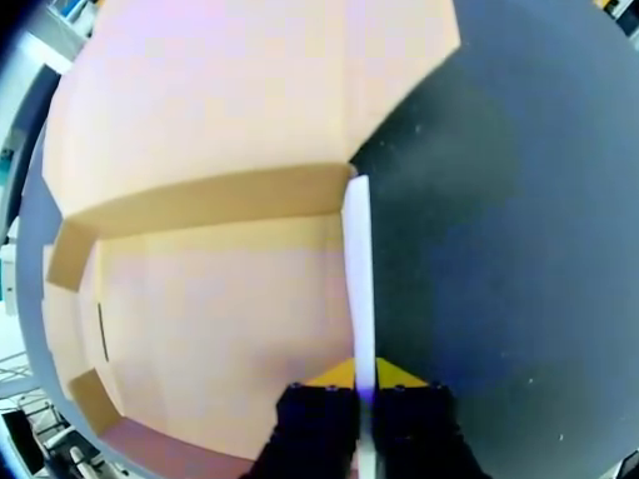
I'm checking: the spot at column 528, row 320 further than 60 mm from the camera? Yep.
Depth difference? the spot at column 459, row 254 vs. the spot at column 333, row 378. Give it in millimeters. 24 mm.
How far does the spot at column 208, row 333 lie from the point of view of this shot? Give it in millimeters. 120 mm.
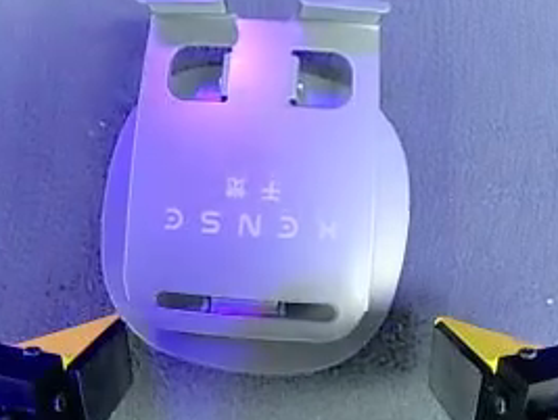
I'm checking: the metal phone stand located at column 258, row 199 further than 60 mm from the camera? Yep.
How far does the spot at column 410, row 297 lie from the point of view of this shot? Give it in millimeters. 117 mm.
